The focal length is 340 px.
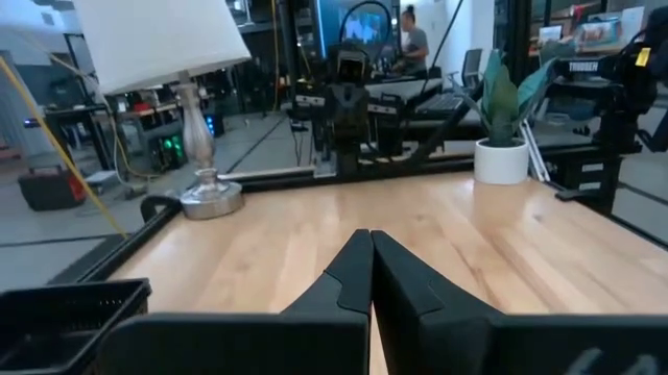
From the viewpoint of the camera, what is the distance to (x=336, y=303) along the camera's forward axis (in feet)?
0.20

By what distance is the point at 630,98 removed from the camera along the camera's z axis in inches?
27.59

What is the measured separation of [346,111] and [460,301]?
49.7cm

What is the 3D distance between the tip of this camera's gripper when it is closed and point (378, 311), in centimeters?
2.6

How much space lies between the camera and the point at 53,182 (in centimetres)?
330.2

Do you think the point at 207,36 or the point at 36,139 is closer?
the point at 207,36

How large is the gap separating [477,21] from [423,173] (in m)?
4.82

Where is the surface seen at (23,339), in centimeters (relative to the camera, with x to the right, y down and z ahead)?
(-31.5, 14.9, 33.7)

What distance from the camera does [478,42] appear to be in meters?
4.68

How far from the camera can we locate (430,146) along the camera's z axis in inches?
29.06

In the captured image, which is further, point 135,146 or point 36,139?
point 36,139

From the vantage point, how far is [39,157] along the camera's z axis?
14.563ft

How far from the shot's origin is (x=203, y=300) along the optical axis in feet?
1.31

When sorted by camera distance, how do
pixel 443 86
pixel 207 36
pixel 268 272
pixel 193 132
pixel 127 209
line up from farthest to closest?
pixel 127 209 → pixel 443 86 → pixel 193 132 → pixel 207 36 → pixel 268 272

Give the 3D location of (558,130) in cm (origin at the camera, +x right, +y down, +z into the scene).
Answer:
(226.2, -61.3, 341.4)

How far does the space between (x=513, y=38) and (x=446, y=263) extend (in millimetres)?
509

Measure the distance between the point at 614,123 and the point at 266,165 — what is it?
287.8 centimetres

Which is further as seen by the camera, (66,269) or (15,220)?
(15,220)

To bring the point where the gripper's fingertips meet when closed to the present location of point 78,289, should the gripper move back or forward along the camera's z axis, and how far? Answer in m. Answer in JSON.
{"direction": "forward", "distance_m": 0.222}

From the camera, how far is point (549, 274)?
0.38 m

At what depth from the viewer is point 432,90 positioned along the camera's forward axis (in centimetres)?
127.9

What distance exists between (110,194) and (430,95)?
3.75 m

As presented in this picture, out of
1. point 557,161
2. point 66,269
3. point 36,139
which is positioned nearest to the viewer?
point 557,161

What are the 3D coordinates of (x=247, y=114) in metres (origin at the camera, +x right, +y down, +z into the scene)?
(-1.265, -1.094, 4.810)

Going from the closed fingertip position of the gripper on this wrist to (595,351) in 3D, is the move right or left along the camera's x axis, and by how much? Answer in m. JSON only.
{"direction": "right", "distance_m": 0.017}

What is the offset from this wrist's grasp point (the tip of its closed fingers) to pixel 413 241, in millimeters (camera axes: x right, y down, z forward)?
(99, 52, 369)

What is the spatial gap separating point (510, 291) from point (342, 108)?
1.121 ft
